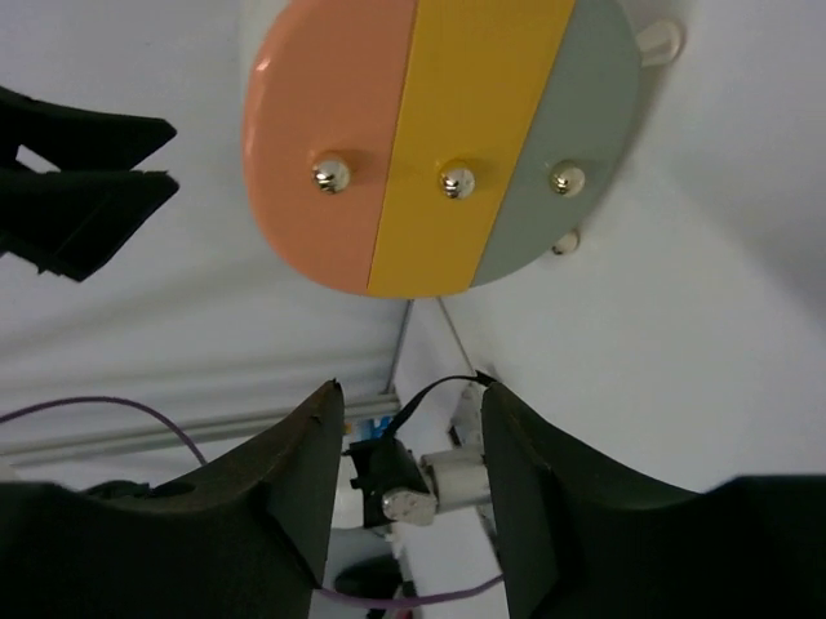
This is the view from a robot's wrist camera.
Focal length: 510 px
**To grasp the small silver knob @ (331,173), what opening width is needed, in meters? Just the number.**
0.020

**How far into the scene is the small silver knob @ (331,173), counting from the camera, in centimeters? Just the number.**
26.7

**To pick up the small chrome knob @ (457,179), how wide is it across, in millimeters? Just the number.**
20

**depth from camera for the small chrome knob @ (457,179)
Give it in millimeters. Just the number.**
289

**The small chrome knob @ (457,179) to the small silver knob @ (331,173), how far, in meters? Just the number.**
0.072

